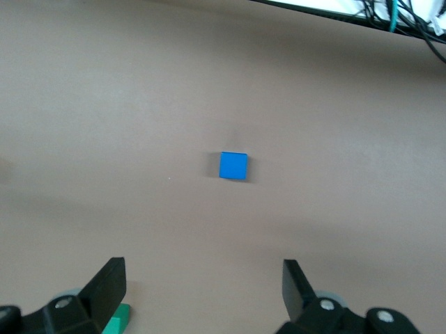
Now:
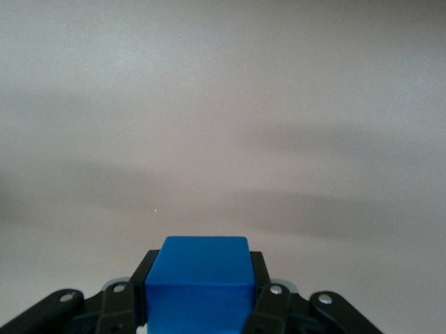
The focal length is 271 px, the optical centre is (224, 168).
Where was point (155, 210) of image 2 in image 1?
[168, 178]
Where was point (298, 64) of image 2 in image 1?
[260, 93]
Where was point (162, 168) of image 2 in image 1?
[176, 150]
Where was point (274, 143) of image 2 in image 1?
[246, 137]
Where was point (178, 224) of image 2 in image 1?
[182, 188]
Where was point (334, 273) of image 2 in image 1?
[284, 228]
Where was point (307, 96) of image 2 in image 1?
[265, 111]
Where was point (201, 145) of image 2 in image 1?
[202, 136]
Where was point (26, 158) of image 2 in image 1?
[87, 139]
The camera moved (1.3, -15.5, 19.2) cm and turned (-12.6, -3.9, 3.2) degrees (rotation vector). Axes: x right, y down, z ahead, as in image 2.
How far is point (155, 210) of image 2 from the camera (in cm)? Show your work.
Same point in image 1: (168, 178)
Lens distortion: small
With the camera's turn undone = (168, 178) rotated by (12.6, 3.9, -3.2) degrees = (185, 121)
Disparity in y = 121 - 210 = -89 px
Pixels from centre = 121 - 168 = -47 px
Depth = (focal length · move down - pixels from centre · move ahead) / disparity = (271 · (-15.5) - (-47) · 19.2) / (-89) = (-4200.5 - (-902.4)) / (-89) = -3298.1 / (-89) = 37.1 cm
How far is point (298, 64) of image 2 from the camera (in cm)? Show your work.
Same point in image 1: (260, 93)
Lens distortion: small
With the camera's turn undone = (260, 93) rotated by (12.6, 3.9, -3.2) degrees = (277, 19)
Disparity in y = 19 - 64 = -45 px
Pixels from centre = 19 - 168 = -149 px
Depth = (focal length · move down - pixels from centre · move ahead) / disparity = (271 · (-15.5) - (-149) · 19.2) / (-45) = (-4200.5 - (-2860.8)) / (-45) = -1339.7 / (-45) = 29.8 cm
